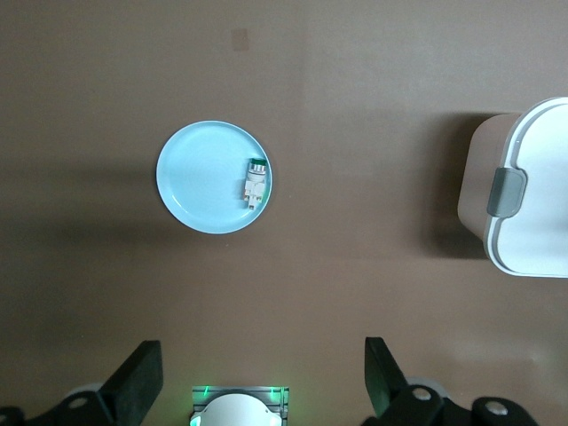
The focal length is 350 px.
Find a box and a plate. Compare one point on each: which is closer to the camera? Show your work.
Box: at (532, 204), depth ≈ 44.2 cm
Plate: at (200, 182), depth ≈ 56.8 cm
Compare the depths: 44.2 < 56.8
Answer: box
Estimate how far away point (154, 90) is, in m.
0.526
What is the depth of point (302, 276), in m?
0.631
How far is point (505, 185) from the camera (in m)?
0.434
